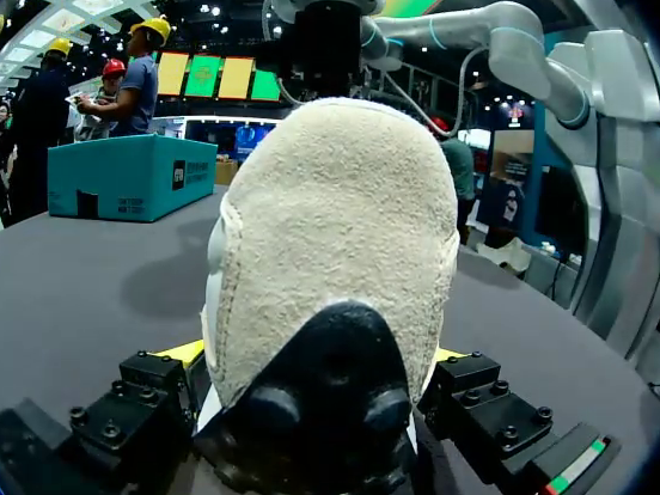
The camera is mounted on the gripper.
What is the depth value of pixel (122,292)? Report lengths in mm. Roughly 152 millimeters
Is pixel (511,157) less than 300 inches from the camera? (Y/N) Y
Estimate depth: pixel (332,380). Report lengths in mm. Roughly 51 millimeters
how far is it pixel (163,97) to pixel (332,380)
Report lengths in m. Roughly 5.88 meters
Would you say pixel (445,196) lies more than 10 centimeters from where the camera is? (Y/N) N
